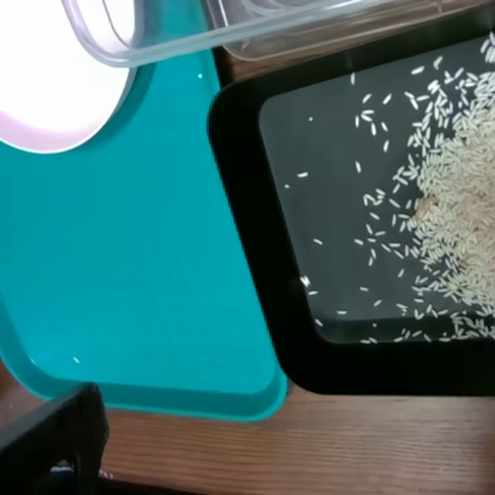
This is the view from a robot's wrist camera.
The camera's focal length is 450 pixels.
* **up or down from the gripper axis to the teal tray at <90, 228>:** down
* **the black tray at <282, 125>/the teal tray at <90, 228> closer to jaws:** the black tray
